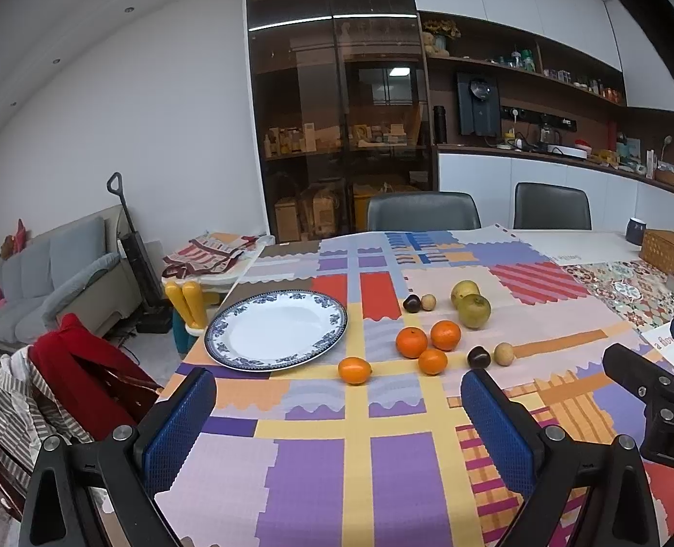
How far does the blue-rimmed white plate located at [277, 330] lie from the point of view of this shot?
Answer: Depth: 445mm.
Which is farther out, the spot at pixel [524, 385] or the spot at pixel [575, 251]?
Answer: The spot at pixel [575, 251] is deeper.
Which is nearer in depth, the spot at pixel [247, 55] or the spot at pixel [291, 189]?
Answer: It looks like the spot at pixel [247, 55] is nearer.
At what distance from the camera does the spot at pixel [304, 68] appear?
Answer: Looks like 1196mm.
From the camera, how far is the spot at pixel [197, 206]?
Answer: I'd estimate 1747mm.
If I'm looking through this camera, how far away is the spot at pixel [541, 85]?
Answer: The depth is 1295mm.
